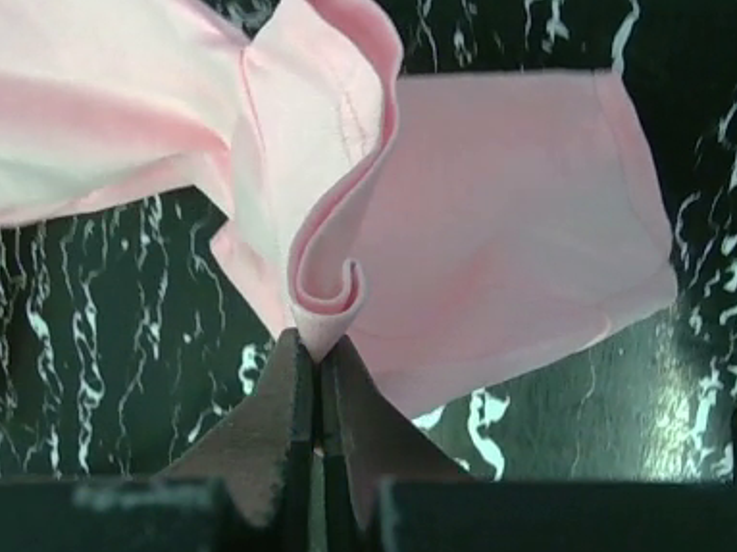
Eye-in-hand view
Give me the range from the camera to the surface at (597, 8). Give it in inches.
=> 16.5
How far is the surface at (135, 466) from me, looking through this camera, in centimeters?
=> 59.4
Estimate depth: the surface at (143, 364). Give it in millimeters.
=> 579
